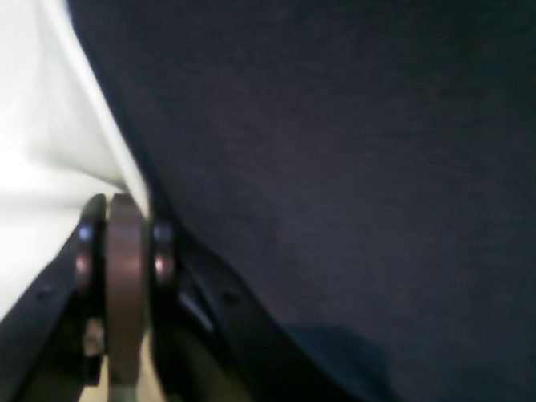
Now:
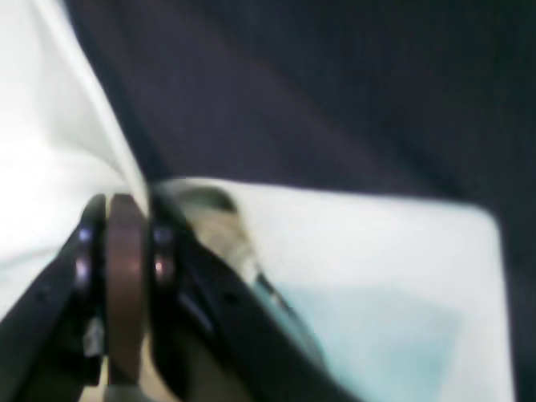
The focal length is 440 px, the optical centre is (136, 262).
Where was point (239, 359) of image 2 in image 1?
on the gripper
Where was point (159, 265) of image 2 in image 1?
on the gripper
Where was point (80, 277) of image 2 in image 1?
on the gripper
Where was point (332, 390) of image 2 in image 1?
on the gripper
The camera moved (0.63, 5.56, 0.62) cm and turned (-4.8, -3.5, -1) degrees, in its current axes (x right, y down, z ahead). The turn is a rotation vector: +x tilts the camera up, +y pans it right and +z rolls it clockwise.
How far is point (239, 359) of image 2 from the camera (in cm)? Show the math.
Same point in image 1: it moves with the camera, so can't triangulate
Estimated depth ≈ 6.8 cm
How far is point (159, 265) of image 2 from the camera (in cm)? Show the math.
Same point in image 1: it moves with the camera, so can't triangulate
Estimated depth ≈ 9.6 cm
